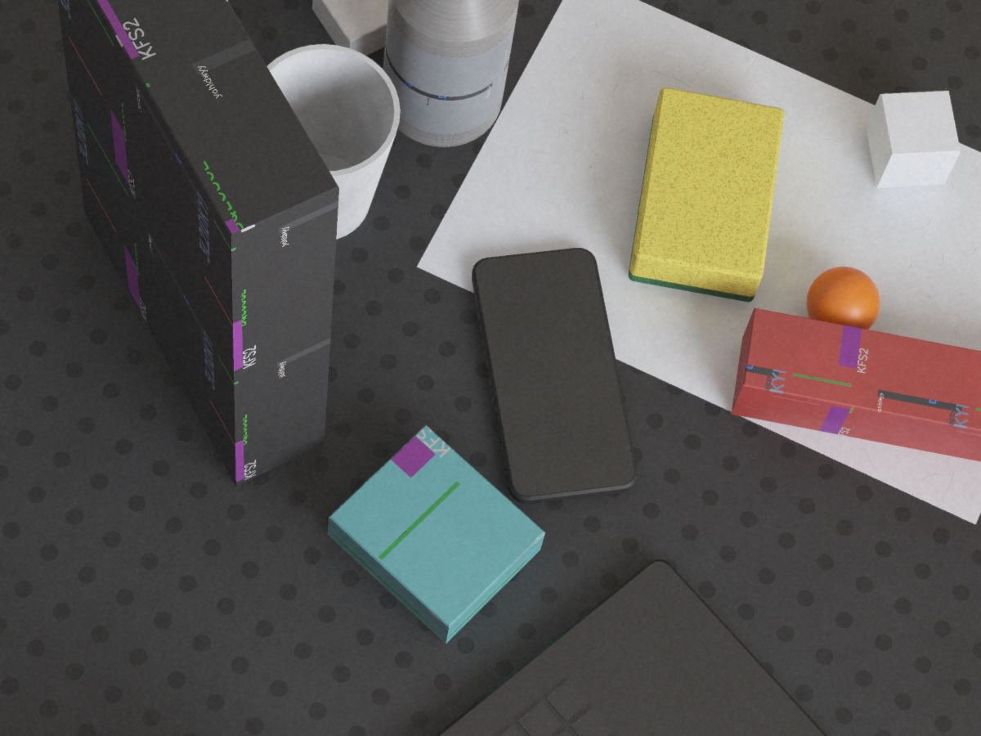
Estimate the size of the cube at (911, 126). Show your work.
True size ≈ 5.3 cm
Edges: (910, 92), (915, 185)
Size in the image = √((915 − 910)² + (185 − 92)²) = 93 px
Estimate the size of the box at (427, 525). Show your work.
True size ≈ 8.8 cm
Edges: (373, 475), (498, 590)
Size in the image = √((498 − 373)² + (590 − 475)²) = 170 px
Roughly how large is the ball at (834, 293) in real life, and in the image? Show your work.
True size ≈ 3.8 cm
Edges: (809, 288), (879, 302)
Size in the image = √((879 − 809)² + (302 − 288)²) = 71 px
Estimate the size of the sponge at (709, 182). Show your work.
True size ≈ 11.2 cm
Edges: (692, 291), (723, 97)
Size in the image = √((723 − 692)² + (291 − 97)²) = 196 px
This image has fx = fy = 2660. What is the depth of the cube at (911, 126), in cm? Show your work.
Depth = focal length × true size / size in the image = 2660 × 5.3 / 93 = 151.6 cm
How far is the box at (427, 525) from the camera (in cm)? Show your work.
Depth = focal length × true size / size in the image = 2660 × 8.8 / 170 = 137.7 cm
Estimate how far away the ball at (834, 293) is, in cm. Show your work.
Depth = focal length × true size / size in the image = 2660 × 3.8 / 71 = 142.4 cm
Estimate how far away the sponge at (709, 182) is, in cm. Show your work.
Depth = focal length × true size / size in the image = 2660 × 11.2 / 196 = 152.0 cm
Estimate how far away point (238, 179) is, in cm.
114.6
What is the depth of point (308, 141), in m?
1.156
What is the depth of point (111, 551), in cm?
138.0
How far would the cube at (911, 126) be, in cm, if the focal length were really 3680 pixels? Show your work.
Depth = focal length × true size / size in the image = 3680 × 5.3 / 93 = 209.7 cm
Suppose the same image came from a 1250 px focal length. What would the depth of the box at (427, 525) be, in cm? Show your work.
Depth = focal length × true size / size in the image = 1250 × 8.8 / 170 = 64.7 cm
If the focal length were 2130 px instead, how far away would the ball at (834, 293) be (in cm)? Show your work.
Depth = focal length × true size / size in the image = 2130 × 3.8 / 71 = 114.0 cm
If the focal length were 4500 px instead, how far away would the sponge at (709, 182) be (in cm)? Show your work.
Depth = focal length × true size / size in the image = 4500 × 11.2 / 196 = 257.1 cm
